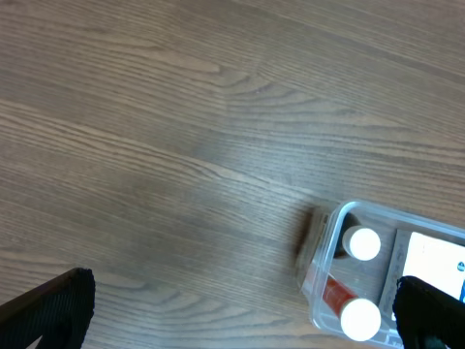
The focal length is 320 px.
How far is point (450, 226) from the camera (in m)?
0.418
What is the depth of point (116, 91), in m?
0.386
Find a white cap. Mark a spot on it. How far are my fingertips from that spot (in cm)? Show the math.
Where the fingertips would meet: pixel (240, 286), depth ≈ 9.5 cm
White cap: pixel (361, 319), depth ≈ 26.2 cm
Ahead = object depth − fingertip depth = 26.2 − 9.5 = 16.7 cm
Right of the fingertips ≈ 10.0 cm
Down from the fingertips ≈ 8.7 cm
Straight-line distance = √(ahead² + right² + down²) = √(16.7² + 10.0² + 8.7²) = 21.3 cm
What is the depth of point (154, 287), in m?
0.381
